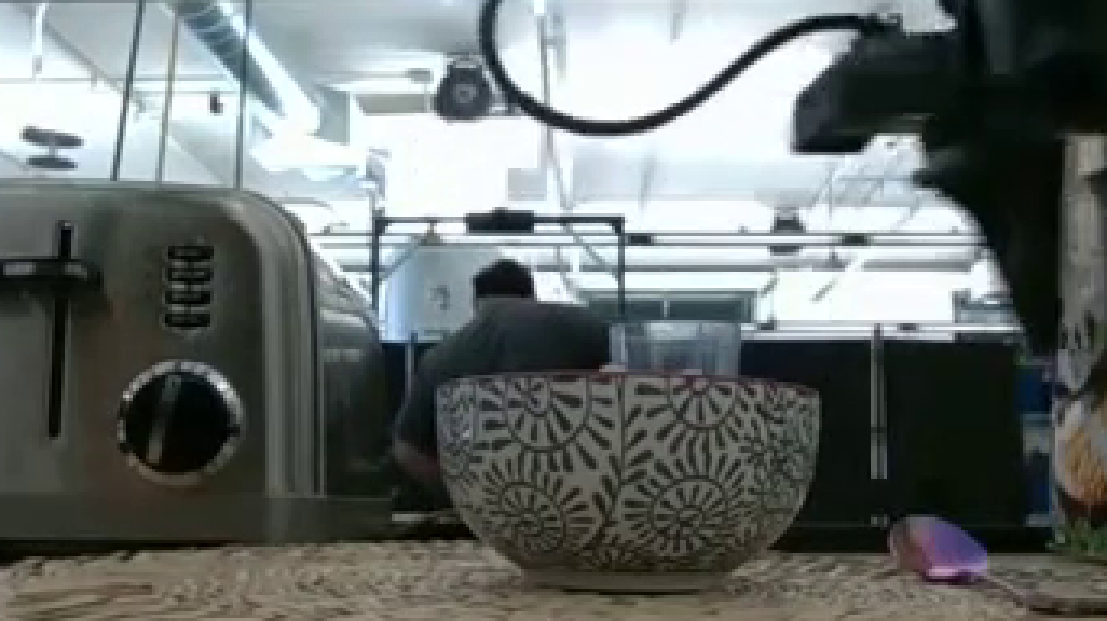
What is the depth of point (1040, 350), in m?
0.340
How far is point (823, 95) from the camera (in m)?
0.316
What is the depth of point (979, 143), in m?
0.317
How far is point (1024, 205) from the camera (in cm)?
32.3
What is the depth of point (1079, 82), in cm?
34.4
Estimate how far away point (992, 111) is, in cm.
32.5
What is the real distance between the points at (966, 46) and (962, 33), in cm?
0.5
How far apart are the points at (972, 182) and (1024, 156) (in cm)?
3.6
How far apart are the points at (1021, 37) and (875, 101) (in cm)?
6.3
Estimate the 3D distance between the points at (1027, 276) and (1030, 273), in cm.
0.2
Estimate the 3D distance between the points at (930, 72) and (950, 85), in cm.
0.7
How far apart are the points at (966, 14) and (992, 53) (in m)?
0.032
